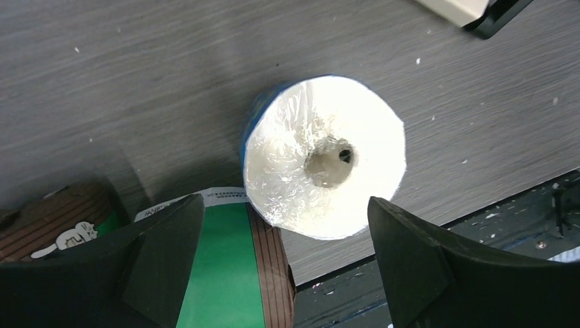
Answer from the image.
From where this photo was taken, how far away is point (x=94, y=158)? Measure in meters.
0.257 meters.
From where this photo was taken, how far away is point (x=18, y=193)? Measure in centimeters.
25.1 centimeters.
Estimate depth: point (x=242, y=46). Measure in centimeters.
26.0 centimeters.
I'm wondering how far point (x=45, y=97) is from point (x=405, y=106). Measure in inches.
12.8 inches.
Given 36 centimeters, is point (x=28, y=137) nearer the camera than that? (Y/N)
Y.
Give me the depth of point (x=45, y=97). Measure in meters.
0.239 meters.
